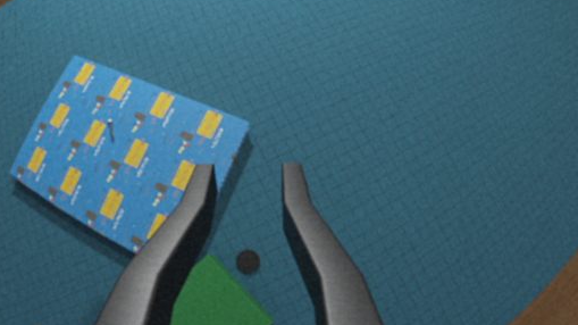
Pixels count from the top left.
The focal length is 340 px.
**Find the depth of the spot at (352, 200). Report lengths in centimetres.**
31.9 centimetres or so.

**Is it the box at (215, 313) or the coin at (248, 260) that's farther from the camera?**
The coin is the farther one.

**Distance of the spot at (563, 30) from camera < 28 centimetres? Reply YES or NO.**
NO.

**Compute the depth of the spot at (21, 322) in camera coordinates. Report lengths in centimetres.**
Approximately 25.3 centimetres.

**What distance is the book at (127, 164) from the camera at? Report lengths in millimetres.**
It's about 295 millimetres away.

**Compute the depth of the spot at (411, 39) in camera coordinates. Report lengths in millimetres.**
That's 378 millimetres.

